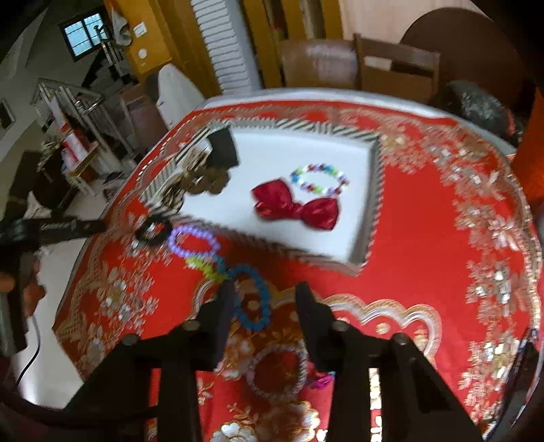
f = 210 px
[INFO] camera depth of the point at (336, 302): 19.0 cm
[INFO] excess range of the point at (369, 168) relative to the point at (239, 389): 11.3 cm
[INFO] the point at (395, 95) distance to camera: 60.2 cm
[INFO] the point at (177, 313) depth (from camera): 21.6 cm
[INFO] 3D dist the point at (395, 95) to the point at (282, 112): 62.9 cm
